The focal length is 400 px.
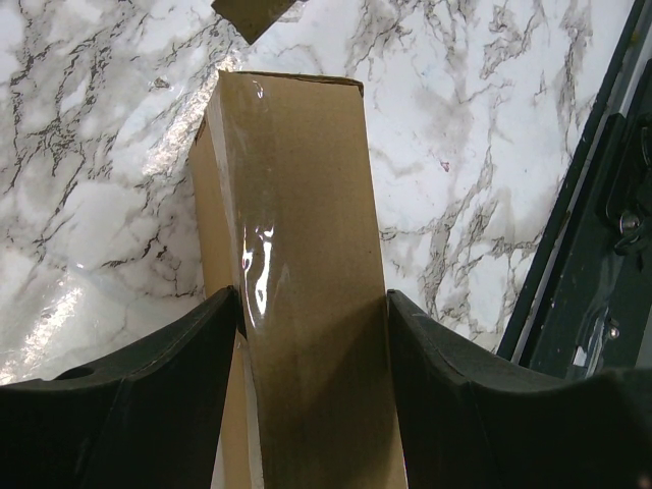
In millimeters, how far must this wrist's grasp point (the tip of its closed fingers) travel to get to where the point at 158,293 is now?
88

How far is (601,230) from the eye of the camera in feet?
1.155

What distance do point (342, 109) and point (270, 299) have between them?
2.60 inches

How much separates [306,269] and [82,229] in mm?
122

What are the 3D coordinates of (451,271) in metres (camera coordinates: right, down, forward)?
(0.085, 0.015, 0.274)

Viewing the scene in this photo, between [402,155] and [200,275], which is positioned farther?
[402,155]

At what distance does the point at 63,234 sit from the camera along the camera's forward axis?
0.581 feet

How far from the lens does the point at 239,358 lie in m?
0.135

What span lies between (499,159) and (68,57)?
277mm

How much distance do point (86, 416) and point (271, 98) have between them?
0.097 m

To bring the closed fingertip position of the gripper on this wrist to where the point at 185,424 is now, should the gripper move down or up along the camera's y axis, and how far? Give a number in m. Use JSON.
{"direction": "down", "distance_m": 0.021}

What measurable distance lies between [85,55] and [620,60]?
0.452m

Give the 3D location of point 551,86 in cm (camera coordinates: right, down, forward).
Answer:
(18.8, -13.7, 33.2)

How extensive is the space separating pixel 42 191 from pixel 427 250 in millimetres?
215

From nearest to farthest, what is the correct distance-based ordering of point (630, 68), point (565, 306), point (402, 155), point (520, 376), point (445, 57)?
point (520, 376) → point (402, 155) → point (445, 57) → point (565, 306) → point (630, 68)

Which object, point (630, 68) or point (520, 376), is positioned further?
point (630, 68)

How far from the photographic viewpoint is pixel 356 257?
0.428ft

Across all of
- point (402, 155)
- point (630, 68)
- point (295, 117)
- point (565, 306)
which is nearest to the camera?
point (295, 117)

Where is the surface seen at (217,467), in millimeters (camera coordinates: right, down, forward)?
(-56, 109, 199)

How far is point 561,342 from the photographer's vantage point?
32.3cm

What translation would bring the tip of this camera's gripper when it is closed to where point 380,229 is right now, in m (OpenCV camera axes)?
(0.039, -0.031, 0.101)

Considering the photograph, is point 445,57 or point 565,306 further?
point 565,306

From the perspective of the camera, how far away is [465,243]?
11.06 inches

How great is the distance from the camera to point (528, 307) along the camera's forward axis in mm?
309

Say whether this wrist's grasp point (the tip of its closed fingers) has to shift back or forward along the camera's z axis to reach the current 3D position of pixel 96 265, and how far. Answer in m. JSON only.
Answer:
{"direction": "forward", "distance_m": 0.033}

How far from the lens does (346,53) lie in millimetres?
246

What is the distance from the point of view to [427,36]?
0.904ft
